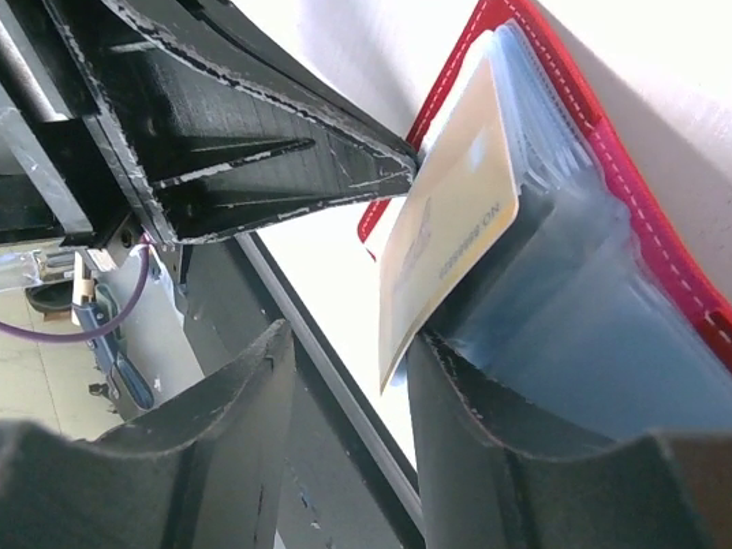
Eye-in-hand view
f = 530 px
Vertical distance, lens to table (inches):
4.9
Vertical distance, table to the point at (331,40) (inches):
0.0
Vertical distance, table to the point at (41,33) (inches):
4.1
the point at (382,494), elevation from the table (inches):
0.0
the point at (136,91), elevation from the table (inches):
3.2
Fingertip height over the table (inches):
1.7
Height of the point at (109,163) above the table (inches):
3.5
